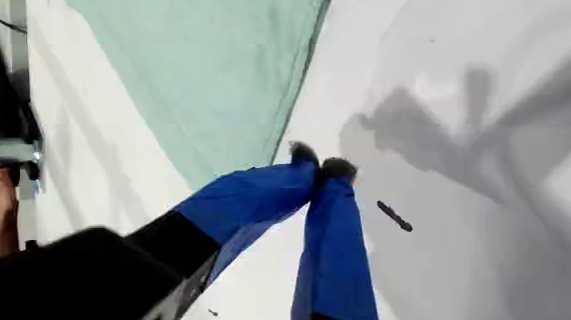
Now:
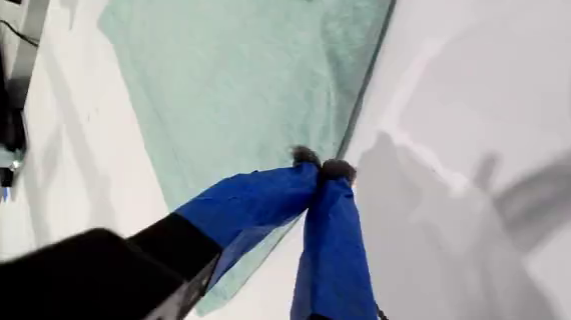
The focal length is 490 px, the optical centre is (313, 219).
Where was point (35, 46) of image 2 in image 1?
[24, 33]
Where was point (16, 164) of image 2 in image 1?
[37, 155]
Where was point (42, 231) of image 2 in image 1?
[76, 217]
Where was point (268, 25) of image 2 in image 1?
out of view
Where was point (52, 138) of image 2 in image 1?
[61, 122]
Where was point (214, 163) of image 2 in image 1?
[203, 103]
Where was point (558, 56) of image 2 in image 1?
out of view
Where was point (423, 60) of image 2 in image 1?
out of view
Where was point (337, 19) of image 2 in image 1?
out of view
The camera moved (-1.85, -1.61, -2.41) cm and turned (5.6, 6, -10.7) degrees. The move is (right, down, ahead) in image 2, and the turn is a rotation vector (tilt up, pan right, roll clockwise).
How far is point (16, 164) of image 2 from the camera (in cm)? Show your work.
Same point in image 1: (37, 155)
Lens distortion: small
With the camera's turn undone = (37, 155) rotated by (-5.6, -6, 10.7) degrees = (-17, 143)
Disparity in x = -17 - 16 = -33 px
Pixels from centre = -17 - 313 = -330 px
Depth = (focal length * move right - pixels from centre * move ahead) / disparity = (490 * (-1.85) - (-330) * (-2.41)) / (-33) = (-906.5 - 795.3) / (-33) = -1701.8 / (-33) = 51.6 cm
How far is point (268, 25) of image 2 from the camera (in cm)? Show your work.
Same point in image 1: out of view, so can't triangulate
Depth: about 25.3 cm
